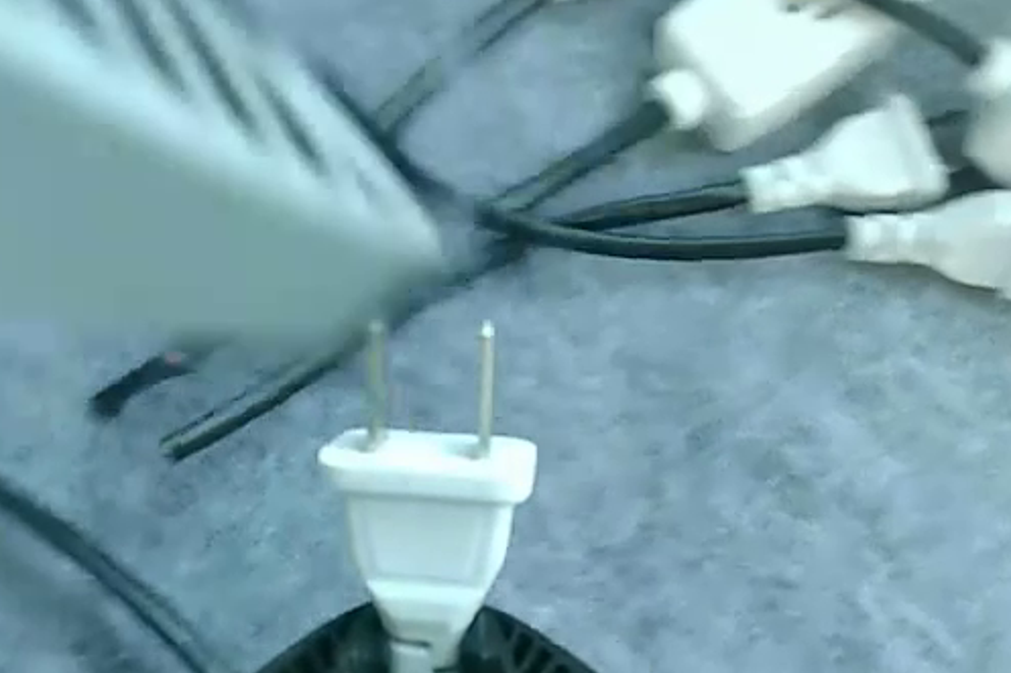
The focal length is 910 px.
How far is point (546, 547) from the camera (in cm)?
17.6
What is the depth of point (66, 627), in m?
0.167
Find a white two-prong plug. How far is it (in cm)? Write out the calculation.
Position in the image: (430, 499)
Edge pixels: (353, 546), (524, 500)
Apparent span = √((524 - 353)² + (546 - 500)²) = 177 px
Physical span ≈ 2.1 cm
Depth = focal length × physical span / apparent span = 910 × 2.1 / 177 = 10.8 cm
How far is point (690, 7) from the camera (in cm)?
18.6
